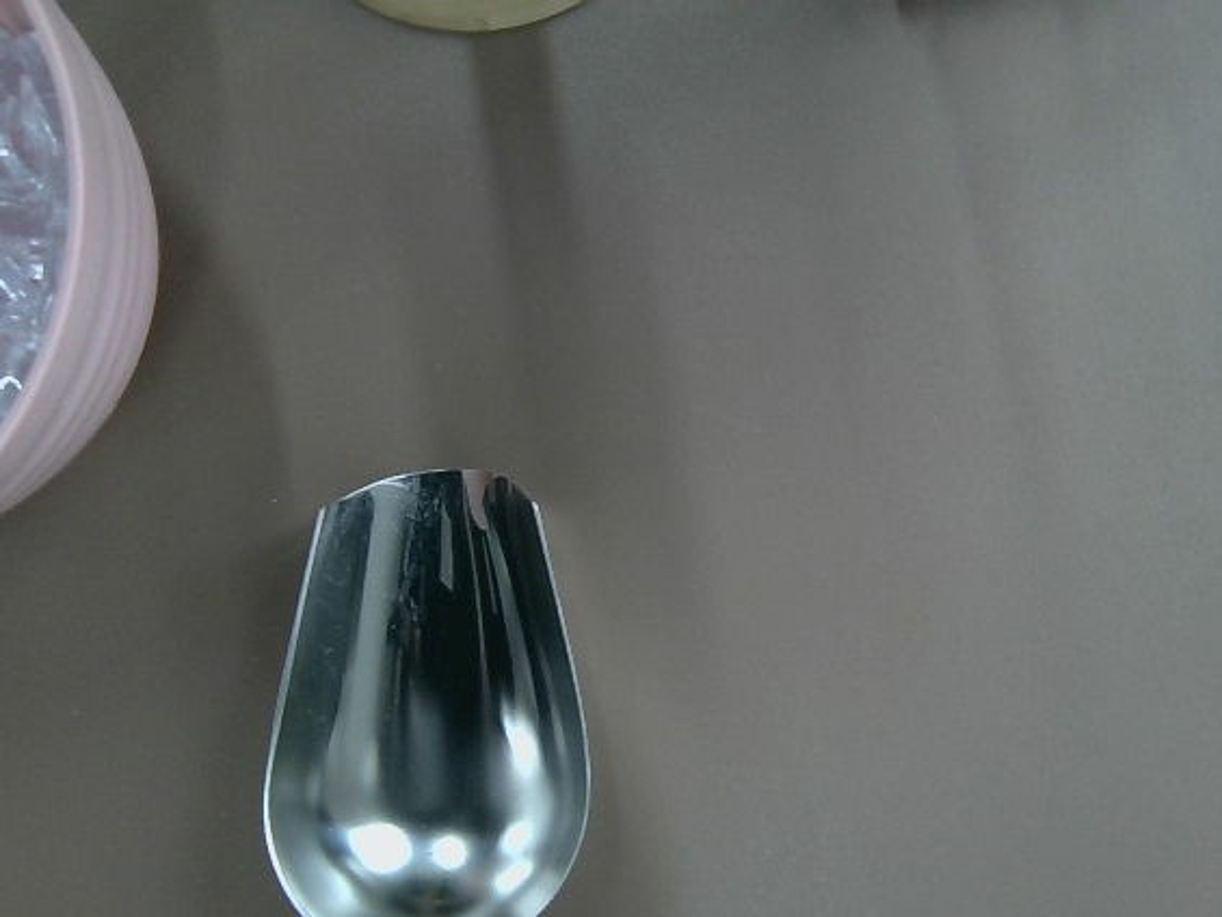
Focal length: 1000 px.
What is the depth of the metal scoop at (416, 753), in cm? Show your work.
Real size ~ 9.5 cm
Edges: (271, 753), (585, 753)
Apparent size = 585 - 271 = 314 px
Depth = focal length * real size / apparent size = 1000 * 9.5 / 314 = 30.3 cm
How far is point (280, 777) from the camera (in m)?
0.302
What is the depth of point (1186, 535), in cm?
32.9
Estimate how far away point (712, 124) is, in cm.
33.2
